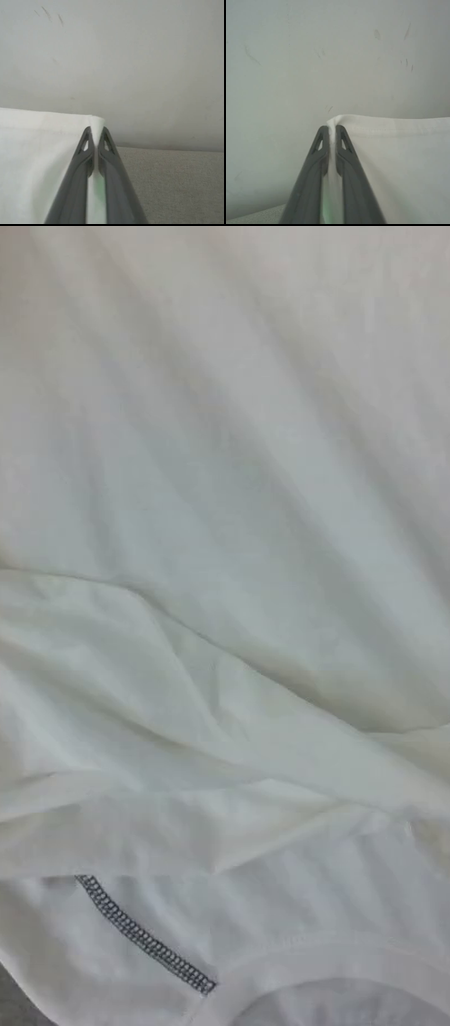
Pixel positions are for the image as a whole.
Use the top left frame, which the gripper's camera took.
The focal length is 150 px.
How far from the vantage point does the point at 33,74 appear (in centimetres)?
27.3

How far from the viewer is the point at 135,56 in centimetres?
23.0

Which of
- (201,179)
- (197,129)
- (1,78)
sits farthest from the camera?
(197,129)

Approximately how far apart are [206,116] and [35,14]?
341 mm

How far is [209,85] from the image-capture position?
25.8cm

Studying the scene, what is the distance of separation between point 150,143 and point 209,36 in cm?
26.9

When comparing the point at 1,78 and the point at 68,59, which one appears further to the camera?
the point at 1,78

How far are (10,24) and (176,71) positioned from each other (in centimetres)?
25.9

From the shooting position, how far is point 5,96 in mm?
330

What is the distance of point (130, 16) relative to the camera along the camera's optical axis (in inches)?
7.48

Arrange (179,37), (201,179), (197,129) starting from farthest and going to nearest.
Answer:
(197,129) > (201,179) > (179,37)

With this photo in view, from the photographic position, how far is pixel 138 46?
218 millimetres

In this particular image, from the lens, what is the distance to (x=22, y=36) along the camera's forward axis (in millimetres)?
218

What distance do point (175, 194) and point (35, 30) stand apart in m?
0.312

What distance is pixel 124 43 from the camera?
21.7 centimetres

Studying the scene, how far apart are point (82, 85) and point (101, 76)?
0.140 feet

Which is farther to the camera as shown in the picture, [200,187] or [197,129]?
[197,129]

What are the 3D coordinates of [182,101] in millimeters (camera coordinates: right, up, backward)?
(126, 18, -291)

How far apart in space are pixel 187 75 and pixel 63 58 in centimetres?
19.9

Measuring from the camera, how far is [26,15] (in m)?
0.196

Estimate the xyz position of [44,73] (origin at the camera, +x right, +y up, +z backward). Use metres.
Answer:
(-0.125, 0.071, -0.270)

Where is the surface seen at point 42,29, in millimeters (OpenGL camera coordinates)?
(-100, 119, -209)

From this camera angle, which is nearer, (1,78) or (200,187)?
(200,187)
